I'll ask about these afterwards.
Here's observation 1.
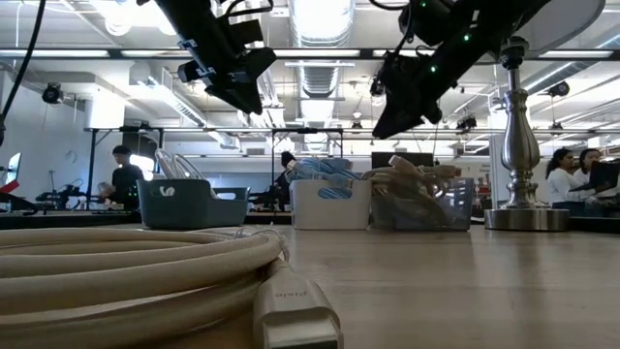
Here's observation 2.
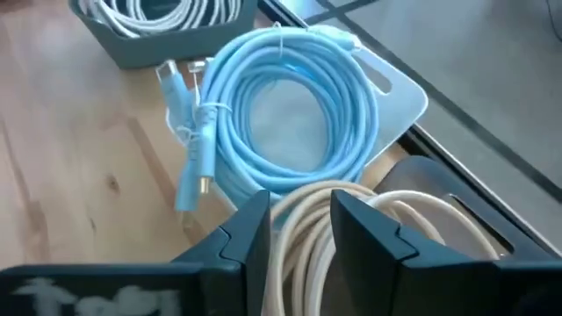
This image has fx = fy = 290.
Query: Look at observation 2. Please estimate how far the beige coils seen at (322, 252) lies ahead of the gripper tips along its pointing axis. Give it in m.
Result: about 0.04 metres
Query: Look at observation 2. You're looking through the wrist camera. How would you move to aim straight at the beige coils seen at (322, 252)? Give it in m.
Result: right 0.01 metres, down 0.05 metres
